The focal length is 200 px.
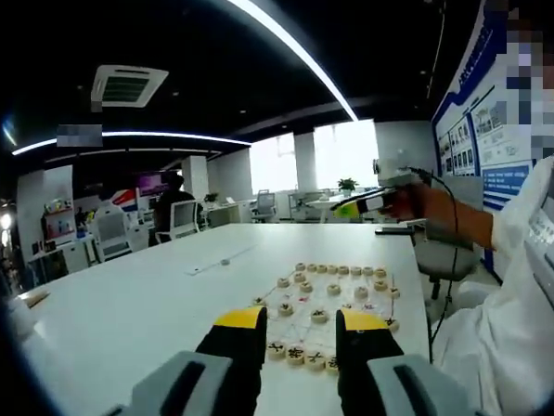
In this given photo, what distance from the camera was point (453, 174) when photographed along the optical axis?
94.86 inches

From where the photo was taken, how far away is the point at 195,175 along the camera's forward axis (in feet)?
20.868

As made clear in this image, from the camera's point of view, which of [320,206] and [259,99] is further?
[259,99]

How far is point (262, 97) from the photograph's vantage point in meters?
3.486

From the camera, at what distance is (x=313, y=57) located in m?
1.825

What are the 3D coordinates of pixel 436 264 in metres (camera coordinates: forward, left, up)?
(0.748, -0.834, -0.285)

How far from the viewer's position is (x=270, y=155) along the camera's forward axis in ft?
19.270

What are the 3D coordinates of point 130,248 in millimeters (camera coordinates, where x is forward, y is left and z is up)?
(1969, 1906, -471)

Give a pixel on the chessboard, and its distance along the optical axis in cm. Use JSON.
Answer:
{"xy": [341, 301], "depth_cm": 31.5}

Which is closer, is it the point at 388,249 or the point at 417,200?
the point at 417,200

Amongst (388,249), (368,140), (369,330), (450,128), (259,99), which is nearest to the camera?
(369,330)

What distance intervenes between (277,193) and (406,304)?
536.6 centimetres

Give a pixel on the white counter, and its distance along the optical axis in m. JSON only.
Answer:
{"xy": [151, 296], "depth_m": 0.381}

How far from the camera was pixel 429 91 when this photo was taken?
2436 millimetres

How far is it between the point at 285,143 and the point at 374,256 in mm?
5483

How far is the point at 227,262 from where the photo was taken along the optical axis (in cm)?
58.7

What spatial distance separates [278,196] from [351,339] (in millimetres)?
5429

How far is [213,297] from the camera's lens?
38.3cm

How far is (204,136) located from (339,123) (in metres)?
3.504
